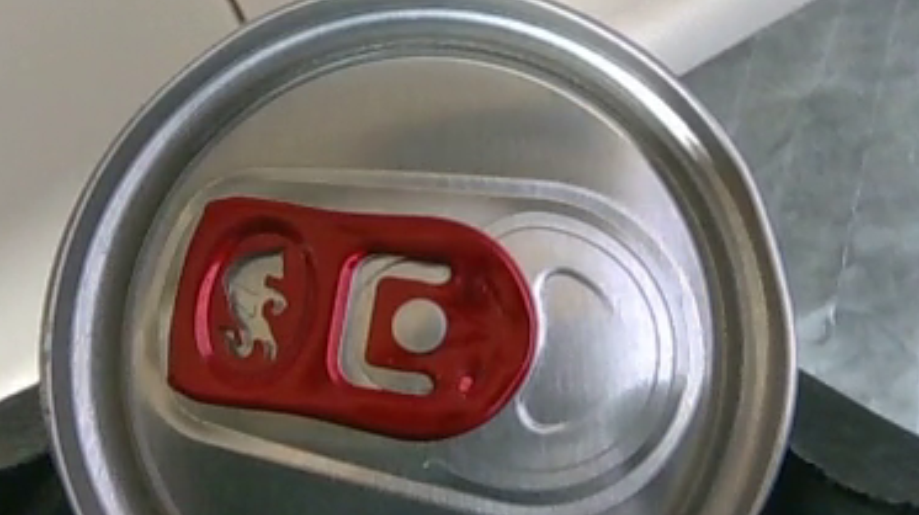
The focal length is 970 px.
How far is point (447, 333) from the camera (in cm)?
7.2
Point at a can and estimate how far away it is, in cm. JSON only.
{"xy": [417, 326], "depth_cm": 7.2}
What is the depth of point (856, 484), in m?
0.066
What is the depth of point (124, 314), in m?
0.071
